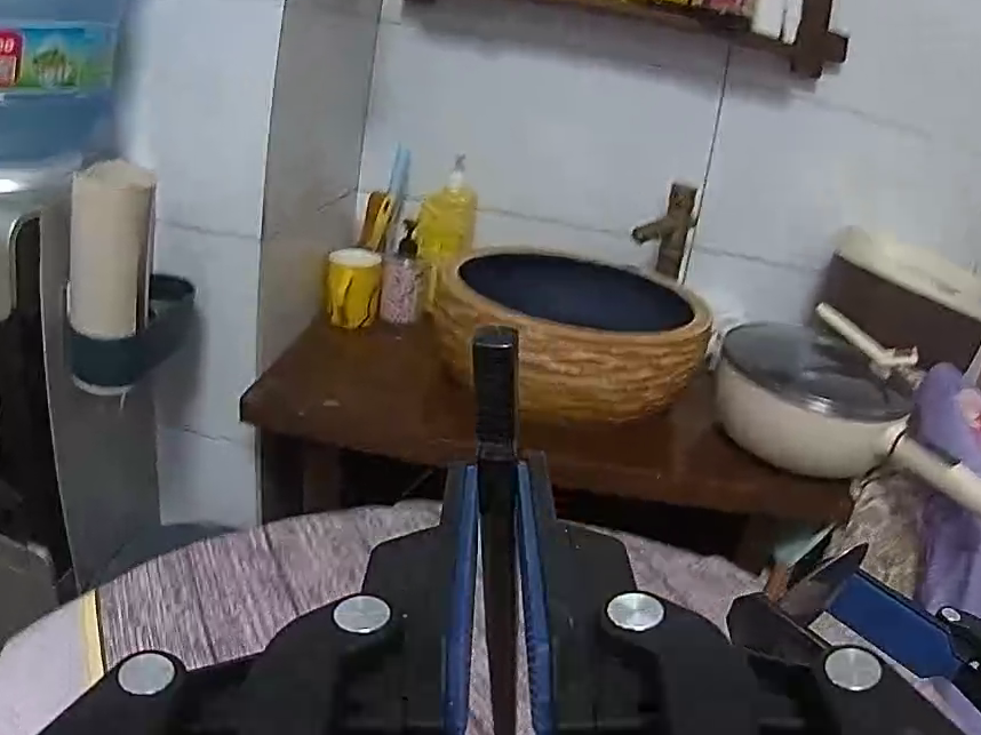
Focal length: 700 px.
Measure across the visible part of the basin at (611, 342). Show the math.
Physical size ≈ 34.7 cm
Edges: (434, 312), (699, 365)
Size in the image = sqrt((699 - 434)^2 + (365 - 312)^2) = 270 px
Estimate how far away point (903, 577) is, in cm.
77.3
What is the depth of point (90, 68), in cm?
65.5
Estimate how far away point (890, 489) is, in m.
0.801
